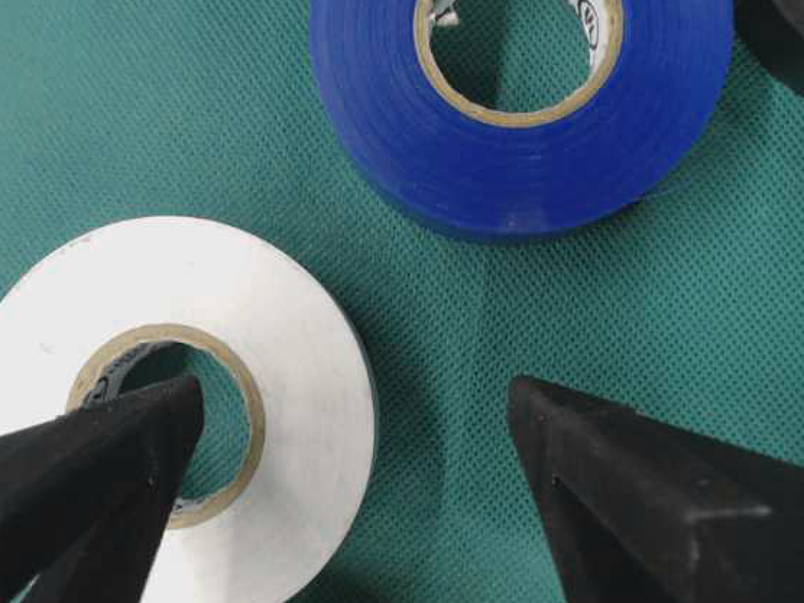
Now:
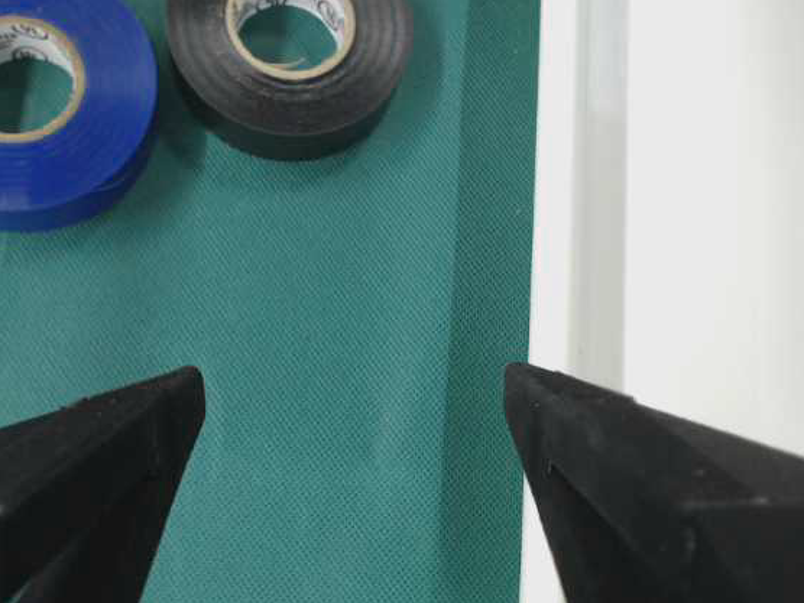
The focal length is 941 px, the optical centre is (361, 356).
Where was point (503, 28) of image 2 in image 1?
out of view
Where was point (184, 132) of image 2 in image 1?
[739, 82]
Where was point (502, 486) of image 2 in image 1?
out of view
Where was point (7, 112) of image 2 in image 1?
[480, 60]
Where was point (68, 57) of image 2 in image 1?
out of view
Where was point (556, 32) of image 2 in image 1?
out of view
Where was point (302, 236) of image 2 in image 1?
out of view
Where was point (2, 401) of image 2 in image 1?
[482, 483]
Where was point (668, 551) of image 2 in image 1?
on the gripper
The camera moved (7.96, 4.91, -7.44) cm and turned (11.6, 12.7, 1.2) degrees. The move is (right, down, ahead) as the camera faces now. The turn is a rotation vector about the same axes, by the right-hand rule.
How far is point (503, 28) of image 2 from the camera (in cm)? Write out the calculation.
Match in image 1: out of view, so can't triangulate
Depth by eye ≈ 29.0 cm
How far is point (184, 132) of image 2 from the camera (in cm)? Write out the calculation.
Match in image 1: (739, 82)
Lens distortion: small
With the camera's turn undone = (739, 82) rotated by (-11.6, -12.7, -1.2) degrees = (500, 285)
Shift in x = 500 - 184 = 316 px
Pixels from centre = 500 - 361 = 139 px
Depth = (focal length · move right - pixels from centre · move ahead) / shift = (941 · 7.96 - 139 · (-7.44)) / 316 = (7490.36 - (-1034.16)) / 316 = 8524.52 / 316 = 27.0 cm
